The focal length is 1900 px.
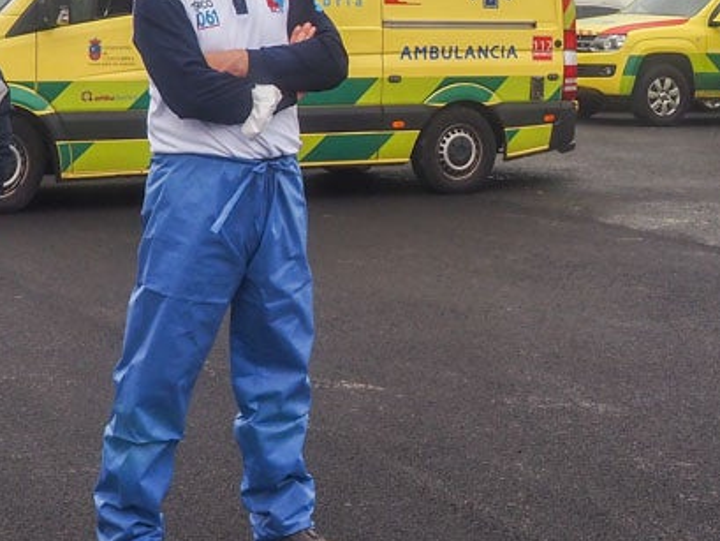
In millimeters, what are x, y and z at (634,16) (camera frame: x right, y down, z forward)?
(3185, -2946, 21862)

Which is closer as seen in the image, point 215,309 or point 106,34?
point 215,309

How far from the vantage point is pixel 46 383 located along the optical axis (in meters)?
7.55

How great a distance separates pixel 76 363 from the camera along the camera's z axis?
794 centimetres

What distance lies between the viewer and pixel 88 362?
798 centimetres

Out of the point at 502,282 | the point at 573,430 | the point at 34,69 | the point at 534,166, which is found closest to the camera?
the point at 573,430

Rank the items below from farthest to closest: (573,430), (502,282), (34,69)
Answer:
(34,69)
(502,282)
(573,430)

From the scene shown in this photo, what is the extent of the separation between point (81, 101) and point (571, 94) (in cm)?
399

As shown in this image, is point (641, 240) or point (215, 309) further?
point (641, 240)

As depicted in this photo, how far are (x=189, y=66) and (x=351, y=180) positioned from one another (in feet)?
34.6

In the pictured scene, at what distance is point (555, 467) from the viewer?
6159mm

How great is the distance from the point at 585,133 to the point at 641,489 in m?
14.2

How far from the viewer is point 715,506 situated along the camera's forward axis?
5674 mm

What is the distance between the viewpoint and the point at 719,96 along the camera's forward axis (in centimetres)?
2106

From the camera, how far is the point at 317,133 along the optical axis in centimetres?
1369

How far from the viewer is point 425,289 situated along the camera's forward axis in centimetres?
980

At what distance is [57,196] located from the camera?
46.5 ft

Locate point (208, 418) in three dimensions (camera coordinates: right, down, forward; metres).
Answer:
(-0.52, 0.52, 6.89)

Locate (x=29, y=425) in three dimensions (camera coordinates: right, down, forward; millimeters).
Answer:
(-1134, 530, 6838)

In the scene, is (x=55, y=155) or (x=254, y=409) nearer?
(x=254, y=409)

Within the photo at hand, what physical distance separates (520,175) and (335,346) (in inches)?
299

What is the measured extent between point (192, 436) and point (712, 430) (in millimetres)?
1787

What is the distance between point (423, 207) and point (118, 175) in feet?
6.91
